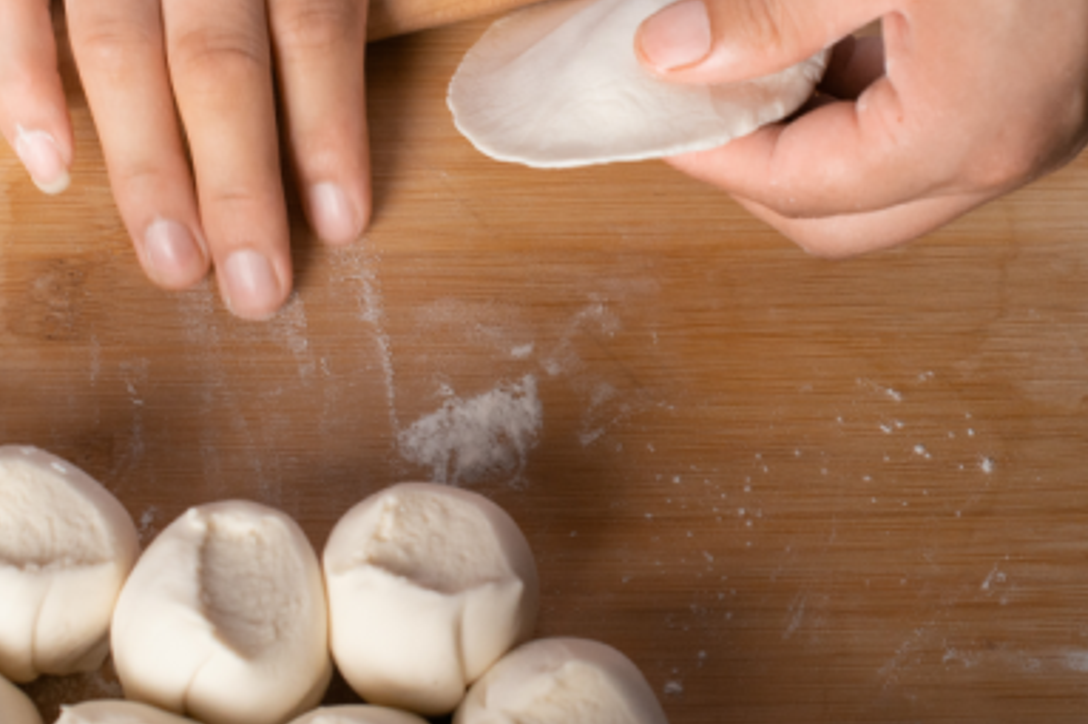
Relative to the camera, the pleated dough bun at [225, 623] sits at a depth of 40.3 cm.
